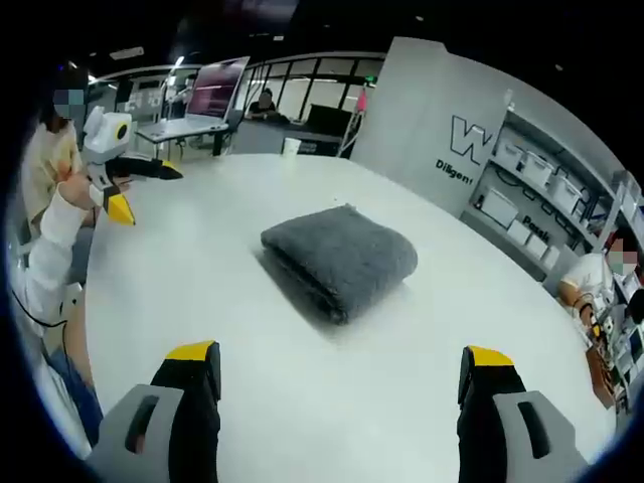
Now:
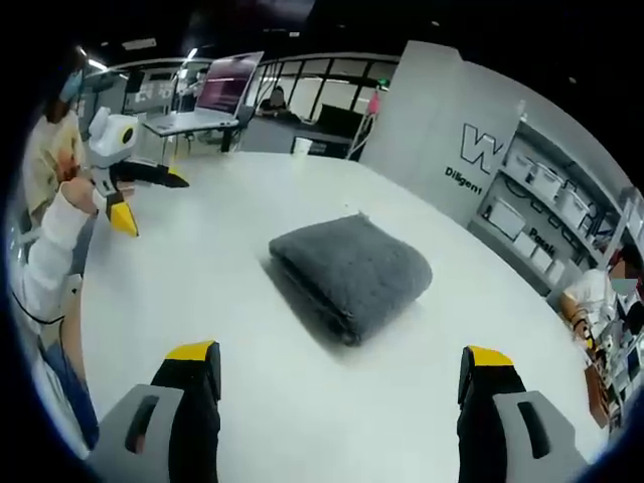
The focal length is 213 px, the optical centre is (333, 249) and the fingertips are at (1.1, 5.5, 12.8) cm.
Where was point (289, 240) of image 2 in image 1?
[280, 231]
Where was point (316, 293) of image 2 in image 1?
[305, 276]
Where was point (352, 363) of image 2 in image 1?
[343, 341]
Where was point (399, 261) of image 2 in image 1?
[384, 245]
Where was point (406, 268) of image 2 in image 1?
[389, 250]
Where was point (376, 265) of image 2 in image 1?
[362, 249]
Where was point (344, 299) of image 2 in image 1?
[329, 278]
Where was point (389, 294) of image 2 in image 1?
[373, 273]
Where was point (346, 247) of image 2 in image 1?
[332, 234]
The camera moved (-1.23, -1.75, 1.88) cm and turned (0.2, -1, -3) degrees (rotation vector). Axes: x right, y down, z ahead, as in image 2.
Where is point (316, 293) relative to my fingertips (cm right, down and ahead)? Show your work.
Same point in image 1: (305, 276)
Lens distortion: small
Corrected for the turn = (305, 276) rotated by (-0.2, 1, 3) degrees = (307, 275)
Parallax in y = 275 − 293 = -18 px
Pixels from centre = 275 − 249 = 26 px
Depth = (focal length × move down − pixels from centre × move ahead) / parallax = (213 × (-1.75) − 26 × 1.88) / (-18) = (-372.75 − 48.88) / (-18) = -421.63 / (-18) = 23.4 cm
Right of the camera = (x − centre x) × depth / focal length = (316 − 333) × 23.4 / 213 = -1.9 cm
Down from the camera = (y − centre y) × depth / focal length = (293 − 249) × 23.4 / 213 = 4.8 cm
Offset = (right, down, depth) − fingertips = (-1.9, 4.8, 23.4) − (1.1, 5.5, 12.8) = (-3.0, -0.7, 10.6) cm
Between the fingers? no
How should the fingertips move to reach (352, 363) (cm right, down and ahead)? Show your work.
Same point in image 1: (343, 341)
Lens distortion: too large to triangulate
Depth ≈ 21.4 cm
Right of the camera ≈ 2.2 cm
Down from the camera ≈ 12.8 cm
Offset = (right, down, depth) − fingertips = (2.2, 12.8, 21.4) − (1.1, 5.5, 12.8) = (1.1, 7.3, 8.6) cm
Between the fingers? no
